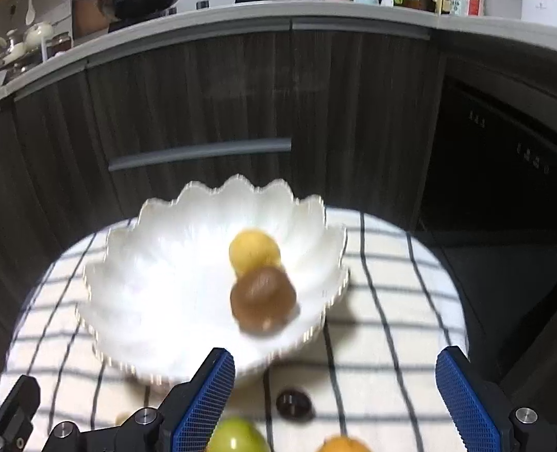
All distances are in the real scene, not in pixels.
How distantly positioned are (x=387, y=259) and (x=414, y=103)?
0.61 m

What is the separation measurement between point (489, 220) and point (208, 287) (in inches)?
21.84

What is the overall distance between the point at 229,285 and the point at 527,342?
0.51 m

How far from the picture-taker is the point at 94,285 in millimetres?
302

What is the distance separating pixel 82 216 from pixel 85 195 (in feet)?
0.32

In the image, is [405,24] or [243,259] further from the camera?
[405,24]

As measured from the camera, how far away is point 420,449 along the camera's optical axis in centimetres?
18.8

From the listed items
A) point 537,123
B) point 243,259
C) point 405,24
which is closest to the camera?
point 243,259

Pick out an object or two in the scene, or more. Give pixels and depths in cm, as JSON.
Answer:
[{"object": "brown kiwi", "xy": [262, 299], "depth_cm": 28.0}, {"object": "white scalloped bowl", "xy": [155, 292], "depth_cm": 35.5}, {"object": "dishwasher", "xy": [526, 178], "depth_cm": 41.9}, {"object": "green apple", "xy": [238, 449], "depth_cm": 17.6}, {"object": "yellow lemon", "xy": [254, 250], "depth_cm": 32.6}]

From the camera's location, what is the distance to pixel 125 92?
782 mm

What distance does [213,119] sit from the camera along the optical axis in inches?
33.16

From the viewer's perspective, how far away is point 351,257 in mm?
386

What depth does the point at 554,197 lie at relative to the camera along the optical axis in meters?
0.35

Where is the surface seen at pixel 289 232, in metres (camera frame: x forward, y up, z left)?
(0.385, -0.008, -0.014)

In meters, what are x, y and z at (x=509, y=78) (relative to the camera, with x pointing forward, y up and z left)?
(0.427, 0.294, -0.403)

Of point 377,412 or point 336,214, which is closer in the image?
point 377,412

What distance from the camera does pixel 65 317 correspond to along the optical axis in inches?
13.31

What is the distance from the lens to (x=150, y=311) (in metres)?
0.33
